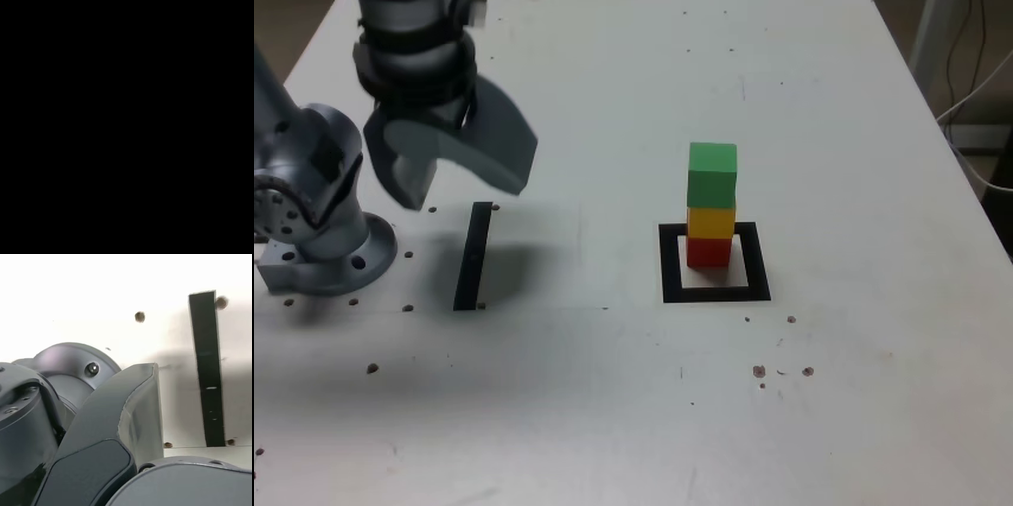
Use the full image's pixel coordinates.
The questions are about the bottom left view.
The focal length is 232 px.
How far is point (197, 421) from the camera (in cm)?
22.6
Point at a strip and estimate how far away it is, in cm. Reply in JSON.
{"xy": [208, 372], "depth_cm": 20.2}
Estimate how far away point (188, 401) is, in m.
0.217
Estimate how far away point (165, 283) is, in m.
0.174
